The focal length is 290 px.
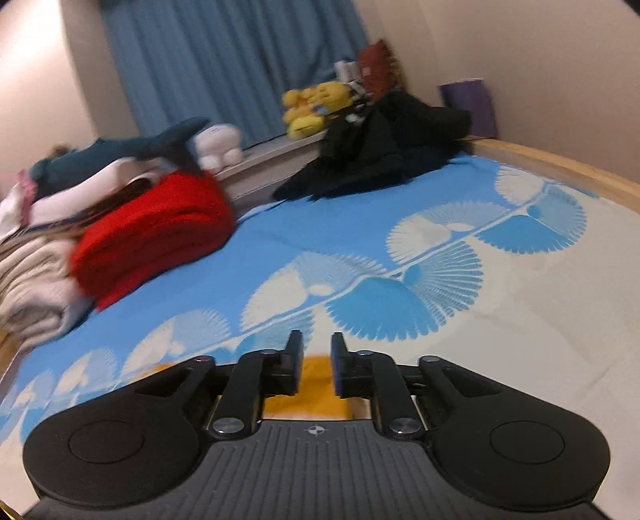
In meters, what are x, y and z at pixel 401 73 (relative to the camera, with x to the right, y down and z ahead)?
(0.386, -0.873, 1.123)

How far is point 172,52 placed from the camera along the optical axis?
141.7 centimetres

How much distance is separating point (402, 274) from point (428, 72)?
3.879ft

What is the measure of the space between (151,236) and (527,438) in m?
0.90

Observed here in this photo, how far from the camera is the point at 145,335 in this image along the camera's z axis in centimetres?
59.8

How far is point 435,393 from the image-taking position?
0.228 feet

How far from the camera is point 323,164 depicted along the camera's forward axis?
96.6 cm

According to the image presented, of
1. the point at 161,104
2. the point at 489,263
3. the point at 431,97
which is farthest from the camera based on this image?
the point at 161,104

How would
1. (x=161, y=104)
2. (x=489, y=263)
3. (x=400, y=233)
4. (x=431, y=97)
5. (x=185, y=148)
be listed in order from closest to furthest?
(x=489, y=263)
(x=400, y=233)
(x=185, y=148)
(x=431, y=97)
(x=161, y=104)

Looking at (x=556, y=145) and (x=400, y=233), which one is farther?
(x=556, y=145)

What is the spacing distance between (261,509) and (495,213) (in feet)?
1.97

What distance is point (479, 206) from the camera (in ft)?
1.77

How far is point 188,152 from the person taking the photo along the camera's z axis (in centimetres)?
91.0

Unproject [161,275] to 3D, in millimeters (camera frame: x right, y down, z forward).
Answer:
(-491, 30, 856)

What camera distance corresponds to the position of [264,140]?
1.80 metres

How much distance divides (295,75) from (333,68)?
0.838ft

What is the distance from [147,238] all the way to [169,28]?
165.9 centimetres

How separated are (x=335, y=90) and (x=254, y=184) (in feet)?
1.90

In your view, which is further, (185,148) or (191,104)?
(191,104)

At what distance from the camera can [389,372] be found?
0.08 meters

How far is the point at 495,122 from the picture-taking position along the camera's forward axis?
39.98 inches

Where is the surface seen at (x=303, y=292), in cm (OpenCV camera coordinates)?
(-2.4, 4.7, 52.3)

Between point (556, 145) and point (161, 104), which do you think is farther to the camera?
point (161, 104)
